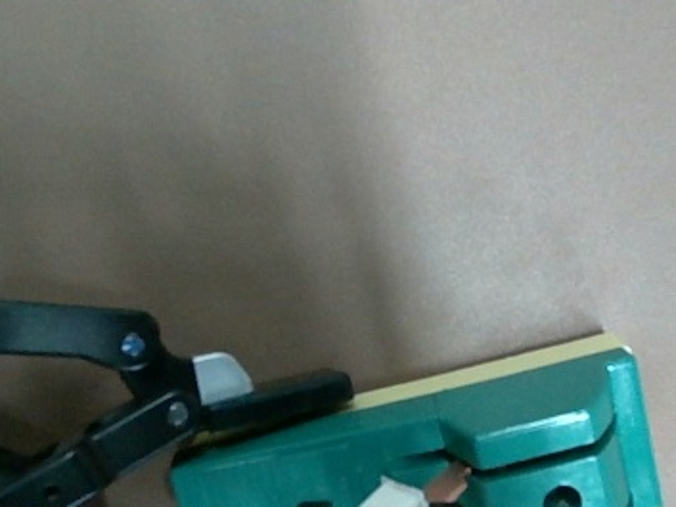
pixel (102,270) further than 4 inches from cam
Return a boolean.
true

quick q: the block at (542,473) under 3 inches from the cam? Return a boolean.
false

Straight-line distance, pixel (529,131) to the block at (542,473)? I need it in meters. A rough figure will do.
0.10

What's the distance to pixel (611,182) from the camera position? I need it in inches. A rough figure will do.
8

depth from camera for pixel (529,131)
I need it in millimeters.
207

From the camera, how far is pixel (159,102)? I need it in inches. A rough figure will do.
8

